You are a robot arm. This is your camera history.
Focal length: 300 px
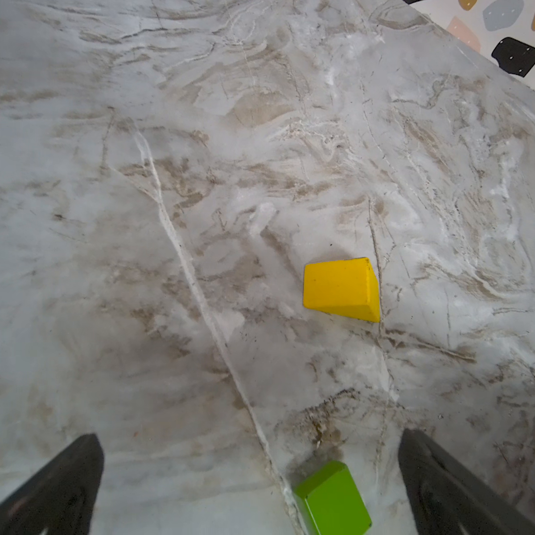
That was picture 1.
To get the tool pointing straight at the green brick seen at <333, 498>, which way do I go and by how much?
right by 1.7 in, down by 2.9 in
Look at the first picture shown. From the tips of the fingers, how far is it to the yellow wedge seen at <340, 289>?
4.7 in
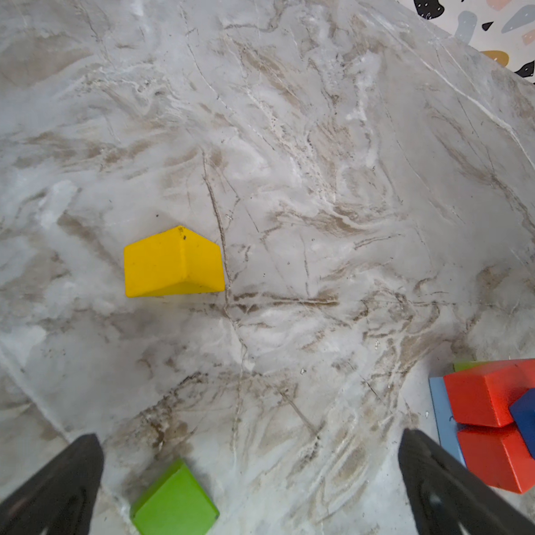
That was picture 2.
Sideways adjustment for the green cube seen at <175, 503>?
left by 1.4 in
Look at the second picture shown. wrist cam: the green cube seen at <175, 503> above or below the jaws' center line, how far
down by 2.4 in
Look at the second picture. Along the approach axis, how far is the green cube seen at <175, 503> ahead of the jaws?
0.8 in
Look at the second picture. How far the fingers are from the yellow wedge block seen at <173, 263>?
3.8 in
